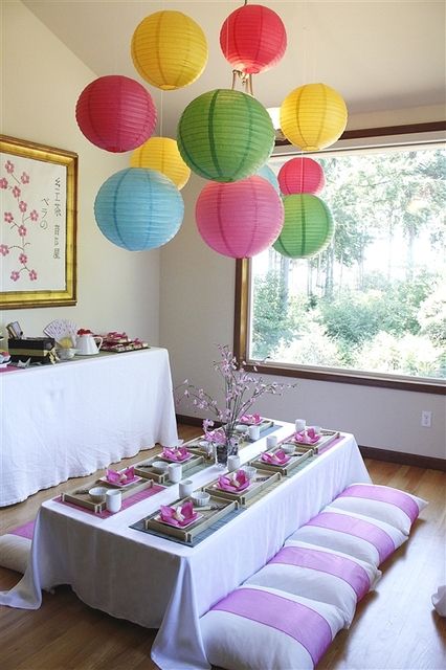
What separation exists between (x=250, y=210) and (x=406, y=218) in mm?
2369

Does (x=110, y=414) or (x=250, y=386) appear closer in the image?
(x=110, y=414)

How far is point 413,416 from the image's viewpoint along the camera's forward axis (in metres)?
4.22

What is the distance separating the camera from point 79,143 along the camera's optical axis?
14.1 ft

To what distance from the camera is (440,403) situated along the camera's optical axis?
13.5 ft

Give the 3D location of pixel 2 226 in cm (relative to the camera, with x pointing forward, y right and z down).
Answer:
(375, -134, -66)

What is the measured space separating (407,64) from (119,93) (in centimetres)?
215

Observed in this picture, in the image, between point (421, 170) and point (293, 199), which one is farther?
point (421, 170)

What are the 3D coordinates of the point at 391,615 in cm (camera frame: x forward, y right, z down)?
(235, 64, 106)

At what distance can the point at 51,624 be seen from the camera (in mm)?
2234

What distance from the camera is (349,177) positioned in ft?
14.7

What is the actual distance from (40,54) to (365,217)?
2443mm

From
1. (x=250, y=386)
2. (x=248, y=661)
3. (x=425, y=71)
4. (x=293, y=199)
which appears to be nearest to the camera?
(x=248, y=661)

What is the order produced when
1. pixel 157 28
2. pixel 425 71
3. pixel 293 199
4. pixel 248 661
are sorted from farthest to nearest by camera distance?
pixel 425 71 > pixel 293 199 > pixel 157 28 > pixel 248 661

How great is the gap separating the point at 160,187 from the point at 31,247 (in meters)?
1.87

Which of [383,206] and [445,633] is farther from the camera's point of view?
[383,206]

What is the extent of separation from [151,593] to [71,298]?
2.67 m

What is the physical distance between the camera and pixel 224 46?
238cm

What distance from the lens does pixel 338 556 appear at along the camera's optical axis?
2.49m

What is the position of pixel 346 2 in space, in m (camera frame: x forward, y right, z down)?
(3.35, 0.67, -1.80)

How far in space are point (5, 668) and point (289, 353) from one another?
323cm

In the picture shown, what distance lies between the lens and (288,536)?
8.67 ft

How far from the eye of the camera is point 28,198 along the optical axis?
3.92 meters
